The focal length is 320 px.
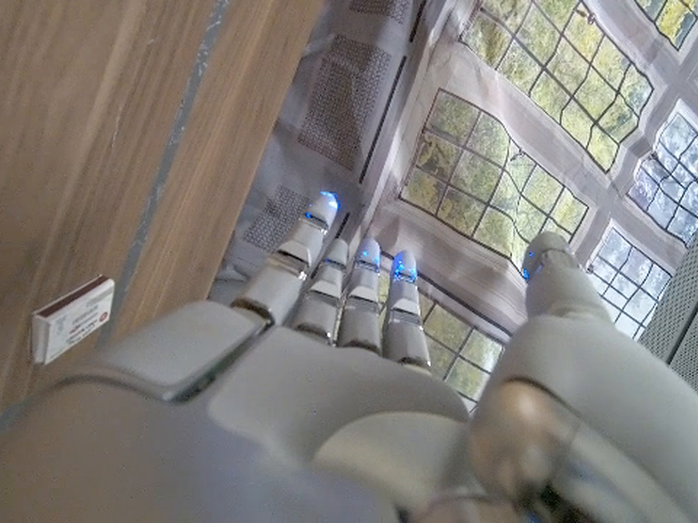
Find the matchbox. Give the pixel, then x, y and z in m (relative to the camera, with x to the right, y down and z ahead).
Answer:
[71,318], at (-0.185, 0.037, 0.248)

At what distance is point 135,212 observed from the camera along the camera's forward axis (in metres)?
0.29

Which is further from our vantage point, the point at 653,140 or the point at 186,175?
the point at 653,140

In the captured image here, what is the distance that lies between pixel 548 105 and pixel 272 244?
51.1 centimetres

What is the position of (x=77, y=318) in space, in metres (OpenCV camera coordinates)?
(-0.186, 0.038, 0.253)

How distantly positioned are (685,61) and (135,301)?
0.90 m

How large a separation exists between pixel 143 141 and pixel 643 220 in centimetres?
78.6

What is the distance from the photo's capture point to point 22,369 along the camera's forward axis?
245mm

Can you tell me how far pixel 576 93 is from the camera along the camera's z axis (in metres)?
0.50

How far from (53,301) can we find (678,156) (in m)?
0.90

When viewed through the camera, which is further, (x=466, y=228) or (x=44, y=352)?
(x=466, y=228)

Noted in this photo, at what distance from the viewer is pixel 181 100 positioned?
28.7cm

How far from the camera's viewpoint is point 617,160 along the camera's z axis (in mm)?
534

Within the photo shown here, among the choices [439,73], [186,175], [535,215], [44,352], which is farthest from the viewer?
[535,215]

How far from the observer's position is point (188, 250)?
427mm

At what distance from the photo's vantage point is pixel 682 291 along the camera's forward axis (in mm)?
1150

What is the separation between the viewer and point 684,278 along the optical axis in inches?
45.82

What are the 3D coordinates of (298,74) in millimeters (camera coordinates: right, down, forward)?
(-75, -275, 543)
